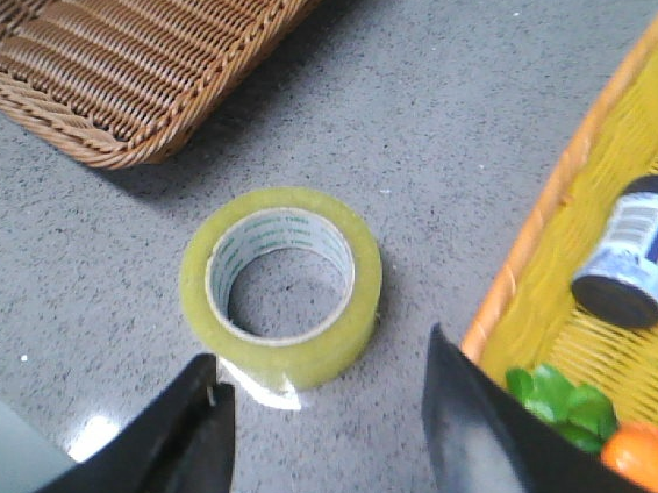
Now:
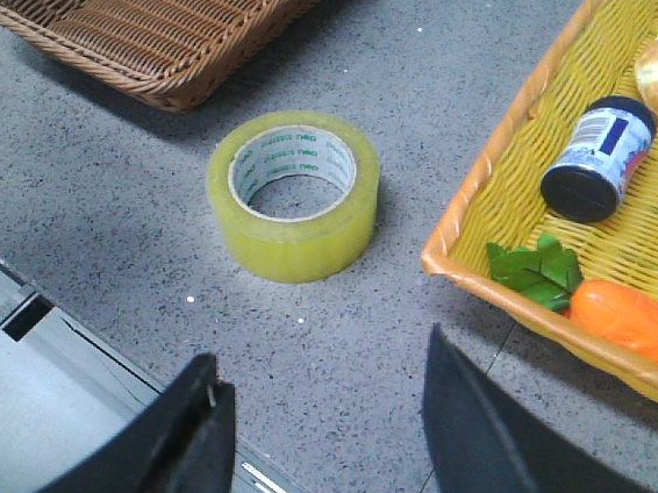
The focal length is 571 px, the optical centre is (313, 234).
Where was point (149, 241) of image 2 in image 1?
[120, 334]
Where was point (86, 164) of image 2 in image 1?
[48, 230]
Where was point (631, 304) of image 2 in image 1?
out of view
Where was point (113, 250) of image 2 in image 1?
[79, 346]
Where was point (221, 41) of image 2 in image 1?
[196, 94]
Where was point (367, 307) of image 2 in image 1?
[367, 426]
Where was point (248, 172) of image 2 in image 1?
[230, 259]
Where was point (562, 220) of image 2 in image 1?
[592, 319]
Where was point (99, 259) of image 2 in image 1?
[64, 358]
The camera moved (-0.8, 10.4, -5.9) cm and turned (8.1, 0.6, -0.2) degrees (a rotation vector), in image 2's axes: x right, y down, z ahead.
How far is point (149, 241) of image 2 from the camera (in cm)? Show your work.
Match in image 1: (120, 334)
Lens distortion: small
Without the rotation = (120, 334) rotated by (-8.1, -0.6, 0.2) degrees = (106, 420)
Parallax in y = 420 − 241 = 179 px
Pixels from centre = 420 − 234 = 186 px
Depth = (focal length × move down − pixels from centre × move ahead) / parallax = (571 × 10.4 − 186 × (-5.9)) / 179 = (5938.4 − (-1097.4)) / 179 = 7035.8 / 179 = 39.3 cm
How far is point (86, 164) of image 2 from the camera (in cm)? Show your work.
Match in image 1: (48, 230)
Lens distortion: small
Without the rotation = (48, 230) rotated by (-8.1, -0.6, 0.2) degrees = (38, 310)
Parallax in y = 310 − 164 = 146 px
Pixels from centre = 310 − 234 = 76 px
Depth = (focal length × move down − pixels from centre × move ahead) / parallax = (571 × 10.4 − 76 × (-5.9)) / 146 = (5938.4 − (-448.4)) / 146 = 6386.8 / 146 = 43.7 cm
